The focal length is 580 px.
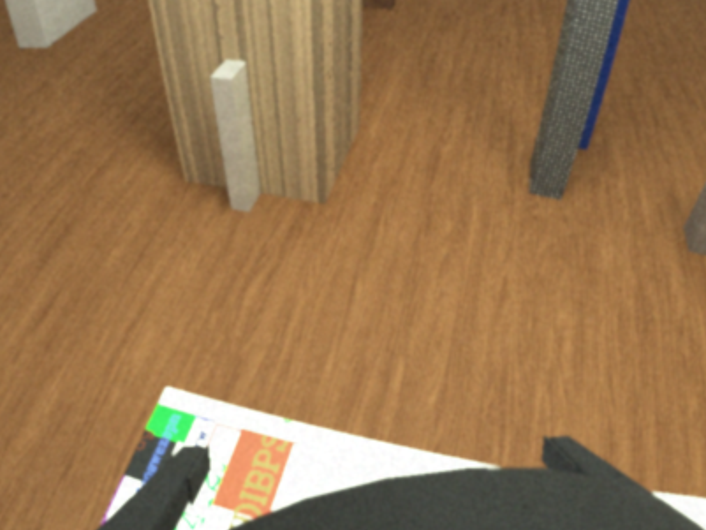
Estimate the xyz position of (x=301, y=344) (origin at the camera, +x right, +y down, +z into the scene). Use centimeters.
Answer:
(-12.3, 19.1, 138.2)

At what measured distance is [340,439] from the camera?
0.507 metres

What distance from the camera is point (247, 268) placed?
1.549 metres

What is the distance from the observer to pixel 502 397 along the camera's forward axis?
1.285 metres

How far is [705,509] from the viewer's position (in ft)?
1.462

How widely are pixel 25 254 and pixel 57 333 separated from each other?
1.208 ft

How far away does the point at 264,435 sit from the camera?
0.507 metres

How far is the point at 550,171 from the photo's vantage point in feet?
5.586

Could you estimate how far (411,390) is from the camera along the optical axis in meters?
1.298

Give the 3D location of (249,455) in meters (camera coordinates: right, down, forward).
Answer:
(-0.093, 0.170, 0.493)

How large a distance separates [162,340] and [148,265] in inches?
10.87

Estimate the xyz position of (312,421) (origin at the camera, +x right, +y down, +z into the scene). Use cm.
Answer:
(-8.9, 34.4, 123.9)

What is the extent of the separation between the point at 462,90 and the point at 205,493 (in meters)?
2.056

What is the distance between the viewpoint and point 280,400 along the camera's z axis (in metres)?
1.274

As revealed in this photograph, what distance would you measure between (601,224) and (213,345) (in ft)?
3.963

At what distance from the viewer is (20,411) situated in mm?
1218
